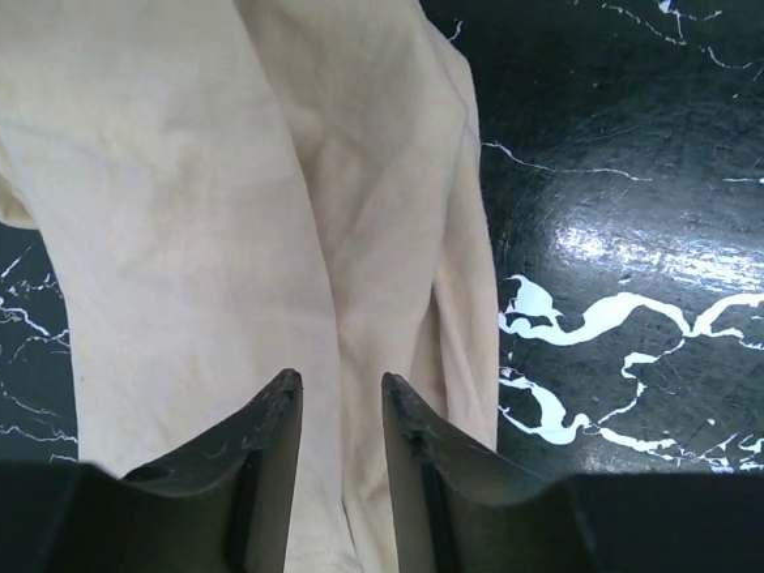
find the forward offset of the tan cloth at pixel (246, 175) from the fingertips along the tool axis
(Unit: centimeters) 7.1
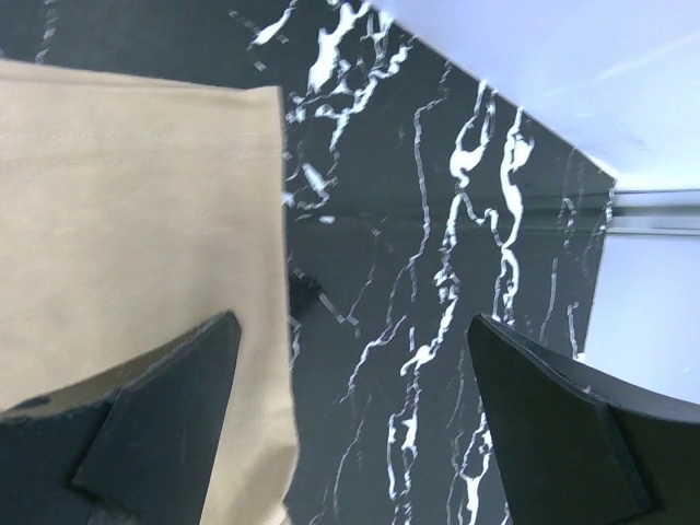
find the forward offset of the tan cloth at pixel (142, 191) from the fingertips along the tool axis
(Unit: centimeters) 2.0
